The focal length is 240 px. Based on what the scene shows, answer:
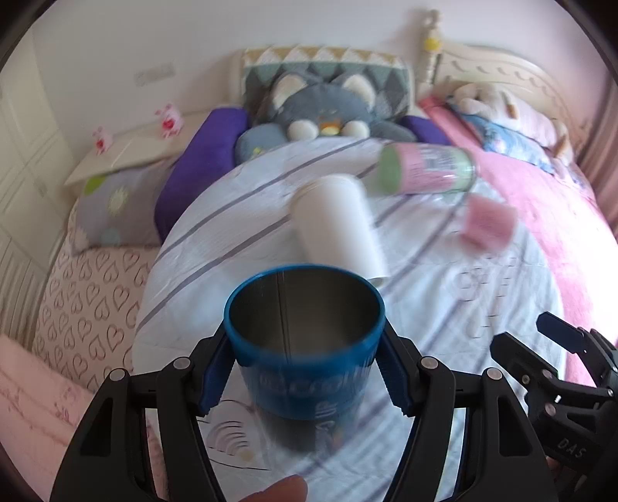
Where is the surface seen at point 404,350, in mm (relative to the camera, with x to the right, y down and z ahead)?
(39, 38, 82)

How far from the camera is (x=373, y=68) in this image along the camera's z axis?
70.4 cm

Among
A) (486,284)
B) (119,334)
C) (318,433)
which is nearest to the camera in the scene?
(318,433)

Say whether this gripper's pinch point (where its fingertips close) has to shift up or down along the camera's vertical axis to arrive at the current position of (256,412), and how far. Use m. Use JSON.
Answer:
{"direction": "down", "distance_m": 0.088}

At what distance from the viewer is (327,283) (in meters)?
0.120

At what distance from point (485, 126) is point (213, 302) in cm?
114.2

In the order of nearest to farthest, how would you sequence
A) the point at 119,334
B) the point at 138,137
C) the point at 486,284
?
the point at 486,284 → the point at 119,334 → the point at 138,137

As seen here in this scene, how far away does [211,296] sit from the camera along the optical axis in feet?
0.679

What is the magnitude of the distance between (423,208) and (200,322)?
0.285 m

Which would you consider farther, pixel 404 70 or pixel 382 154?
pixel 404 70

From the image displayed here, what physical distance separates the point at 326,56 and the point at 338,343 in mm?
1011

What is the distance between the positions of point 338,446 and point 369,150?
0.383 m

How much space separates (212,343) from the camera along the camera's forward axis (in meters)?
0.087

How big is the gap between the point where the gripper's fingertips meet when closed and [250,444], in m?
0.119

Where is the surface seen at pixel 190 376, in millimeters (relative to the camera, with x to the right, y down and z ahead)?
(-40, 43, 69)

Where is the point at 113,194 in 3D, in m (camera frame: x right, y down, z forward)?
(-0.772, -0.244, 0.716)

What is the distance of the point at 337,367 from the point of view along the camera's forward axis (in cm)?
7.6

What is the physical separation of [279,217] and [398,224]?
13.6 centimetres

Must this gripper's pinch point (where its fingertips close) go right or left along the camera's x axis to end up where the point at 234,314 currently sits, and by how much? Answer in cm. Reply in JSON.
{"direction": "left", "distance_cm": 3.1}

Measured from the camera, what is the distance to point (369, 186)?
29.4 cm

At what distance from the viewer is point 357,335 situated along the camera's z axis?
115 millimetres

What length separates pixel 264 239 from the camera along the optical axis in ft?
0.802

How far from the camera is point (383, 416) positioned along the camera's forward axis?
5.93 inches

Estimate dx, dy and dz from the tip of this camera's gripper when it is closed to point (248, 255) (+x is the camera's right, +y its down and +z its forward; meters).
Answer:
(-0.055, -0.033, 0.103)

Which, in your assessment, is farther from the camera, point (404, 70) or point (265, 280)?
point (404, 70)

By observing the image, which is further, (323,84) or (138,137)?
(138,137)

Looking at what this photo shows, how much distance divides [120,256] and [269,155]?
79.6 centimetres
